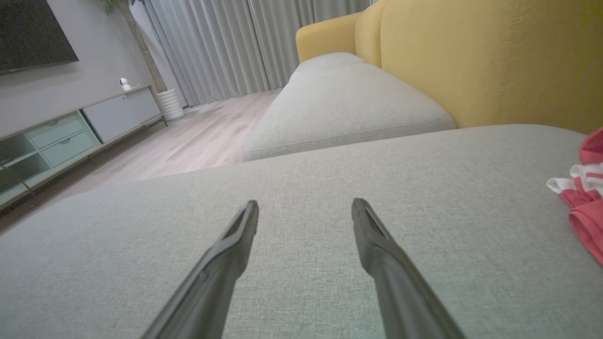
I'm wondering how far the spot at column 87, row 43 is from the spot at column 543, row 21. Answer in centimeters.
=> 329.9 cm
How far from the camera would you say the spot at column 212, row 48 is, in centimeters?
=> Its depth is about 328.1 cm.
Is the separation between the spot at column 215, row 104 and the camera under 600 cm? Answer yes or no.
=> yes
